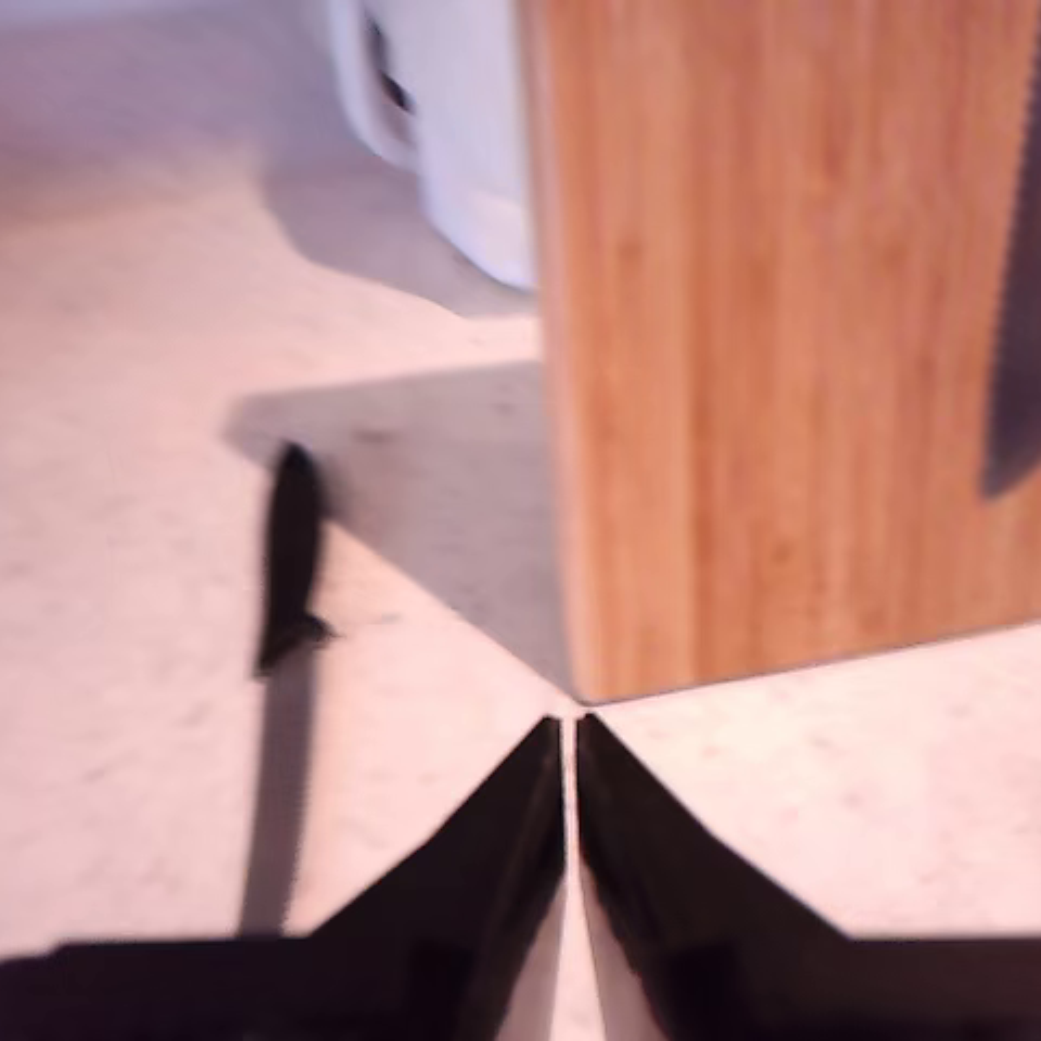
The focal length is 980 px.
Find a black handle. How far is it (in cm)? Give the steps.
Location: (289, 562)
Endpoints: (266, 558), (320, 562)
Size in pixels = √((320 - 266)² + (562 - 558)²) = 54 px
Physical size ≈ 2.0 cm
Depth = focal length × physical size / size in pixels = 980 × 2.0 / 54 = 36.3 cm
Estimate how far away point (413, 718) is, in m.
0.322
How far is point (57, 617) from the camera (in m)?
0.351
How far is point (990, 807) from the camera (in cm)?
30.3
